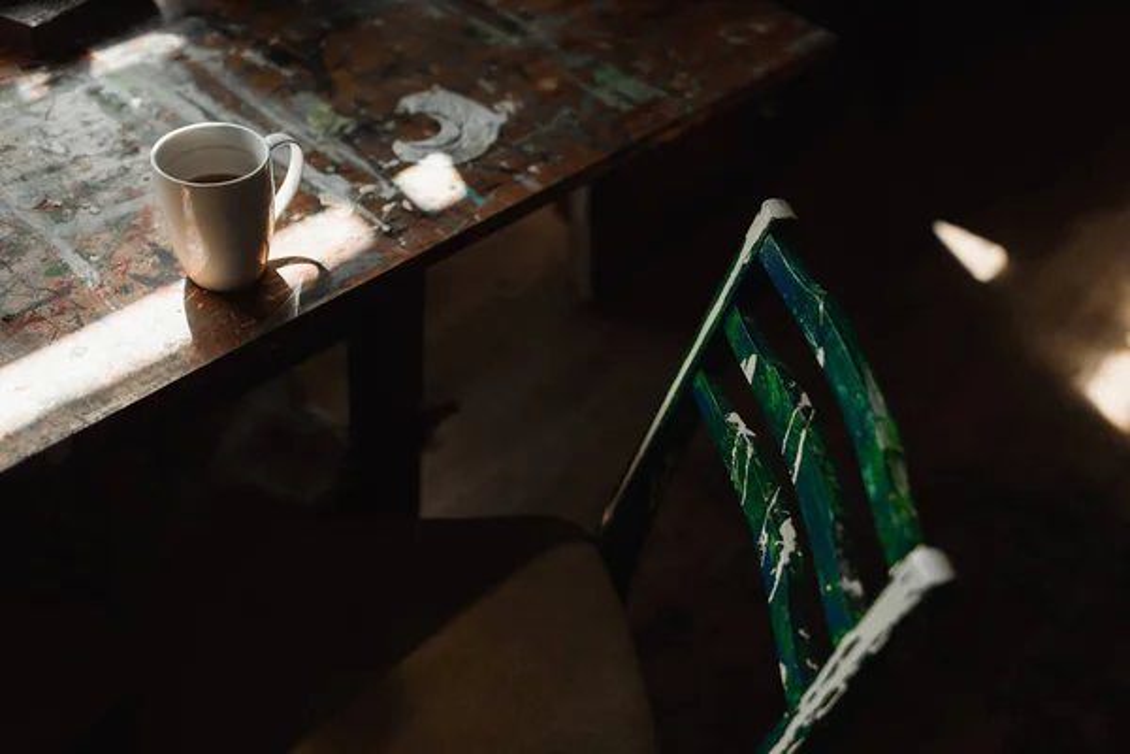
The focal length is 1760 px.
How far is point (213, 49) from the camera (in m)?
1.427
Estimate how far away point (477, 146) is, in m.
1.357
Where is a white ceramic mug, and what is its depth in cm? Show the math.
Location: (223, 198)
Edge pixels: (219, 123), (225, 289)
Apparent size = sqrt((225 - 219)**2 + (289 - 123)**2) = 166 px
Real size ~ 11.3 cm
Distance = focal length * real size / apparent size = 1760 * 11.3 / 166 = 119.8 cm
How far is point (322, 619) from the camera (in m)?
1.281
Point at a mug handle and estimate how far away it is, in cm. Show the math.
Location: (290, 170)
Edge pixels: (281, 215), (289, 136)
Apparent size = sqrt((289 - 281)**2 + (215 - 136)**2) = 79 px
Real size ~ 5.6 cm
Distance = focal length * real size / apparent size = 1760 * 5.6 / 79 = 124.8 cm
